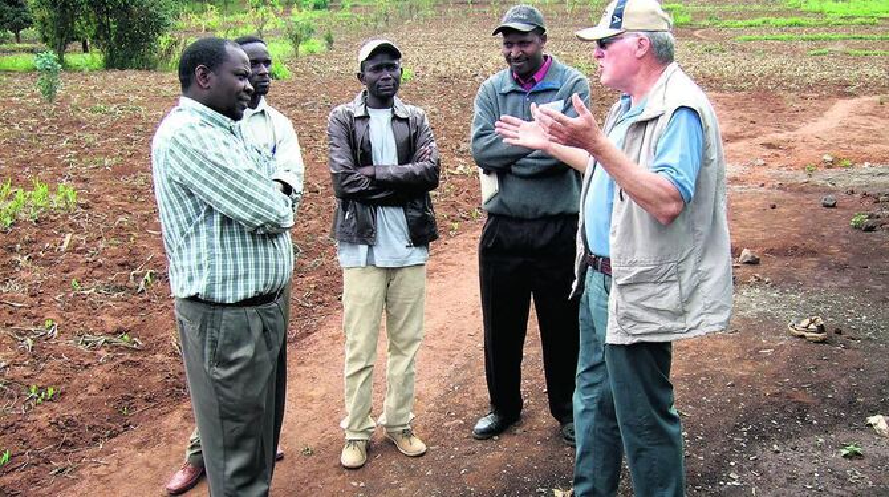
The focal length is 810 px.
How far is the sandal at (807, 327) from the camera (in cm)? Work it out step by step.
Edges: (787, 328), (826, 328)
Real size ≈ 24.9 cm
Apparent size = 826 − 787 = 39 px
Distance = focal length × real size / apparent size = 810 × 24.9 / 39 = 517.2 cm
